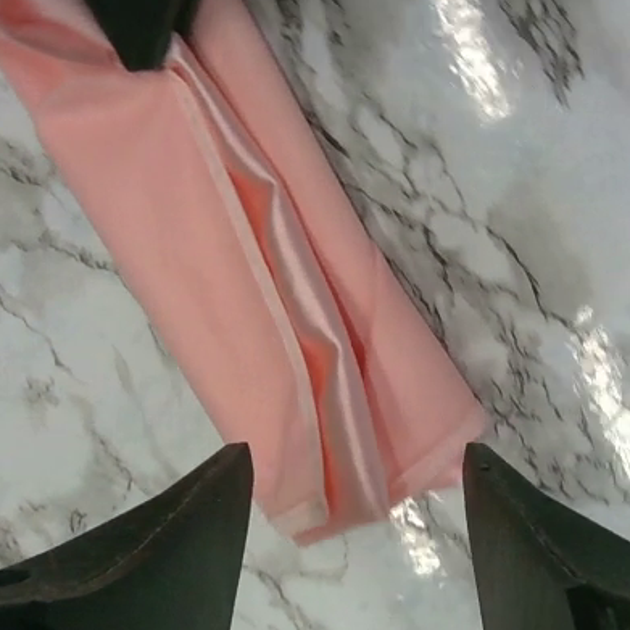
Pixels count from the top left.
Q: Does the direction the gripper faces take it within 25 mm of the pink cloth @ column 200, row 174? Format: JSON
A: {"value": false}
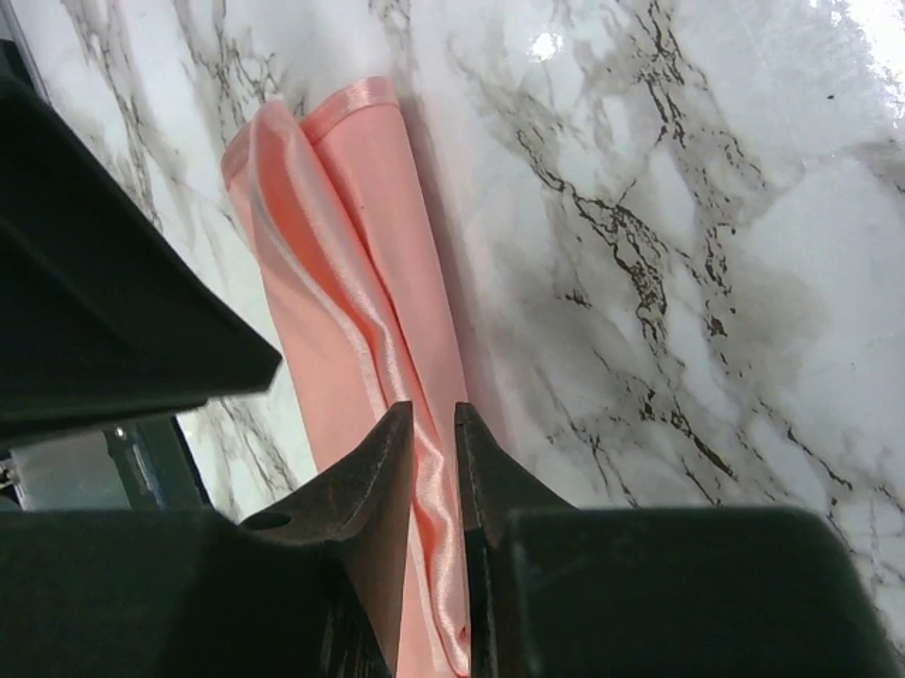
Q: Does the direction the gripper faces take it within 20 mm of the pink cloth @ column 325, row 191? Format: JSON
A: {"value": false}
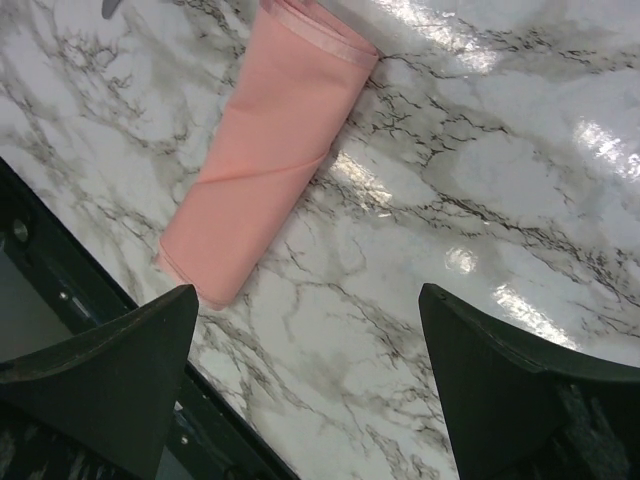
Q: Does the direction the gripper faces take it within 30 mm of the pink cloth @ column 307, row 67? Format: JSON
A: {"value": true}
